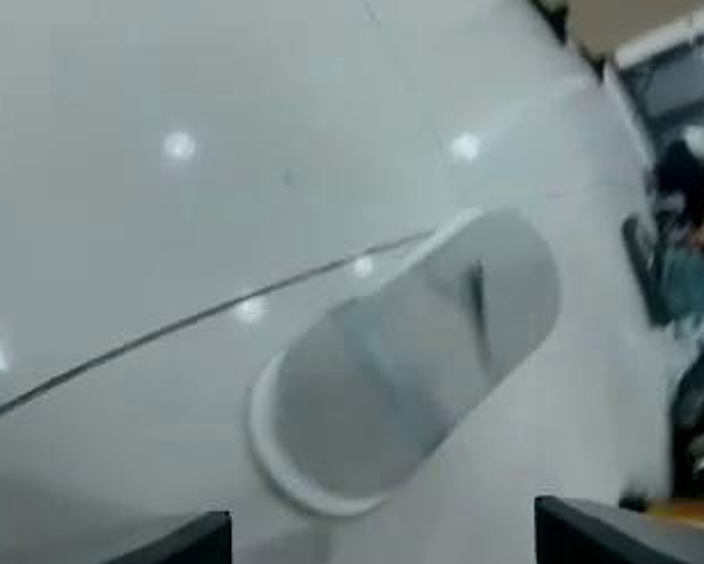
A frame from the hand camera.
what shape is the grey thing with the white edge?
it's a long shape with rounded ends.

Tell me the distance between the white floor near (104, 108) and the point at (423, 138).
approximately 24.6 centimetres

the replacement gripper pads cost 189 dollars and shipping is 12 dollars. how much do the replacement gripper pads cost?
the replacement gripper pads cost 189 dollars.

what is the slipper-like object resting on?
a shiny white surface

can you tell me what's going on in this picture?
a blurry, tilted view from a gripper shows a grey and white slipper-like object on a glossy white surface, with a dark line running across it and clutter off to the right.

